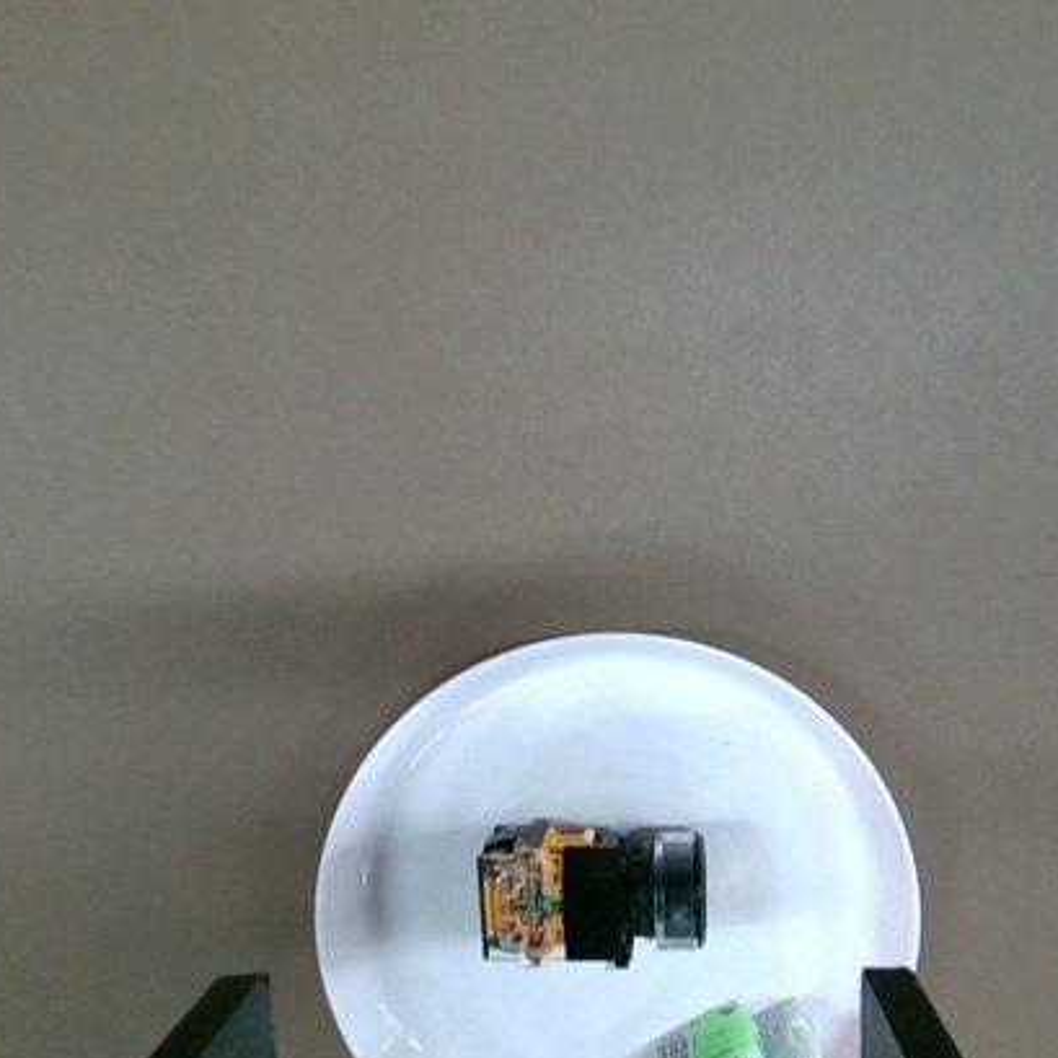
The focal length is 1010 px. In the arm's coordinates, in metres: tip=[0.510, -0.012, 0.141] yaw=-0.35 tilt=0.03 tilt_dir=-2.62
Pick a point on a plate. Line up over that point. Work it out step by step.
Plate: pixel (611, 730)
Where the gripper would land: (601, 749)
Error right in the image ≈ 0.003 m
Error up in the image ≈ 0.006 m
Image right, in the arm's axes = (cos(yaw), sin(yaw)) = (cos(-0.35), sin(-0.35)) = (0.939, -0.343)
Image up, in the arm's axes = (-sin(yaw), cos(yaw)) = (0.343, 0.939)
Move = error right * image right + error up * image up = 0.003 * (0.939, -0.343) + 0.006 * (0.343, 0.939) = (0.005, 0.005) m
New position = tip + move = (0.510, -0.012) + (0.005, 0.005) = (0.515, -0.007) m
Length of the move = sqrt(0.005^2 + 0.005^2) = 0.007 m
Lined up before moving (within 0.02 m)? 0.007 < 0.02, so yes
